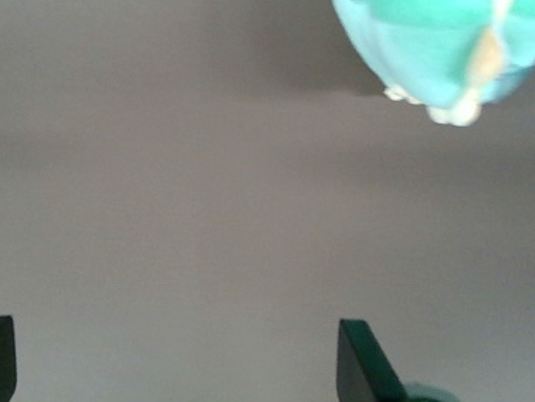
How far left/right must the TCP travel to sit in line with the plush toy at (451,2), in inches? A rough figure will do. 5 in to the right
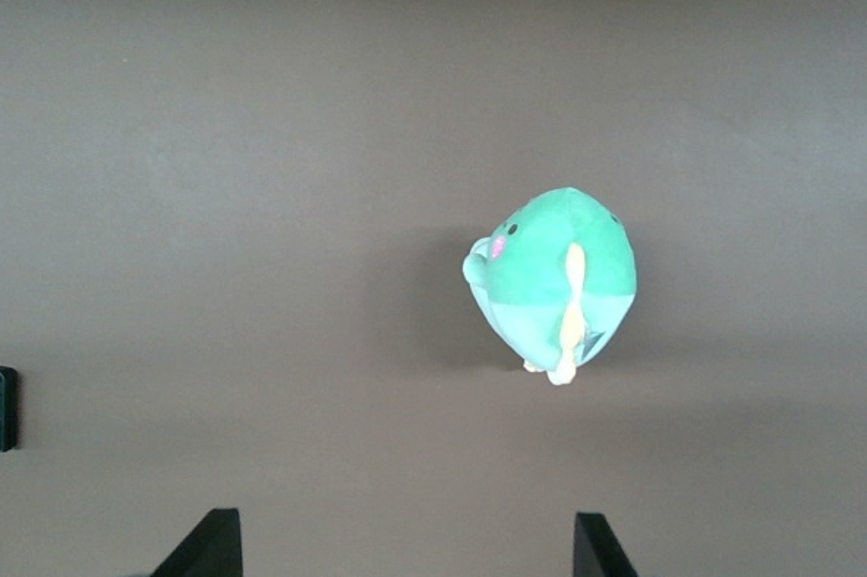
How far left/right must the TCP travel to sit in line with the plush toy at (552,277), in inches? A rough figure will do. 3 in to the right
